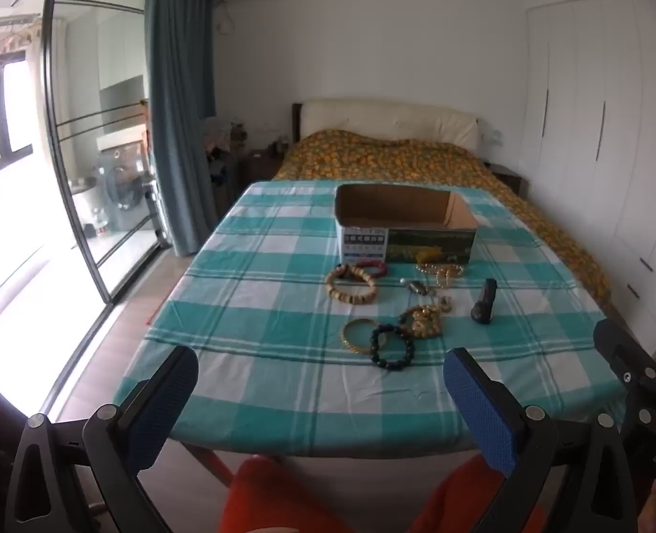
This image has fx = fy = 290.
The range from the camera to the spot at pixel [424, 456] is 0.290 metres.
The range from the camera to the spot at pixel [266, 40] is 2.068 metres.
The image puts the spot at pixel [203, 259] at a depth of 0.586 metres.
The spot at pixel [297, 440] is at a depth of 0.283 metres.
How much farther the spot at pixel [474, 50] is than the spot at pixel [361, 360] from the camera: 1.610 metres.
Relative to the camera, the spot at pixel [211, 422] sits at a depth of 0.292 metres.
